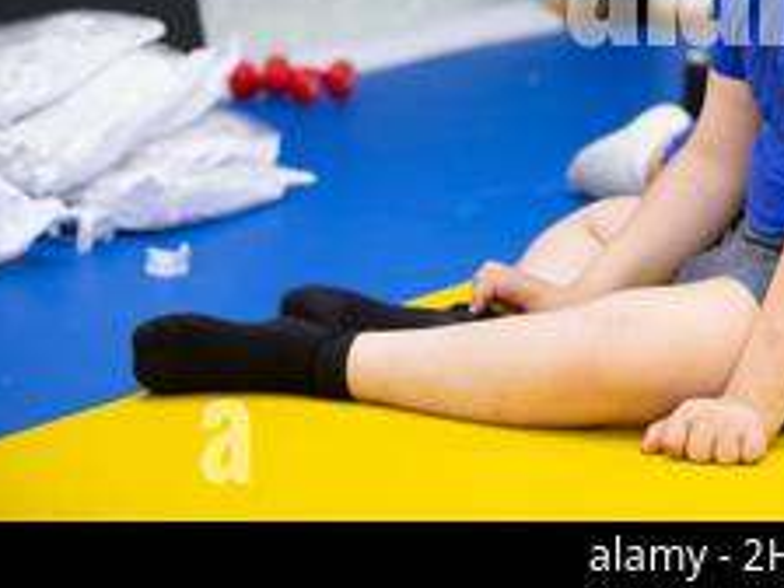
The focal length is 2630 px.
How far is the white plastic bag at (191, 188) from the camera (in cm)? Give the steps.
Endpoints: (75, 245), (313, 172)
Actual size ≈ 34.2 cm
Size in the image = √((313 − 75)² + (245 − 172)²) = 249 px
Depth = focal length × actual size ÷ size in the image = 2630 × 34.2 ÷ 249 = 361.2 cm
